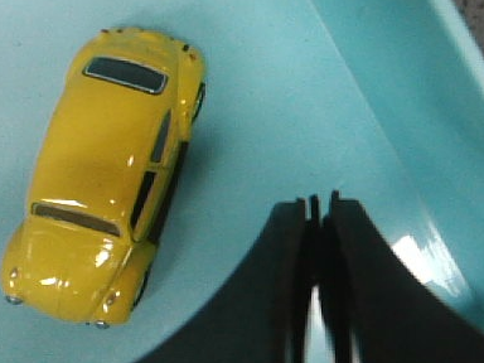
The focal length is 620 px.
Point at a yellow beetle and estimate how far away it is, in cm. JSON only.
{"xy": [81, 252], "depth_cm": 20.4}
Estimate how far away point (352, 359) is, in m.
0.08
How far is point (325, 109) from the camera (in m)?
0.24
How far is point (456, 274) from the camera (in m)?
0.24
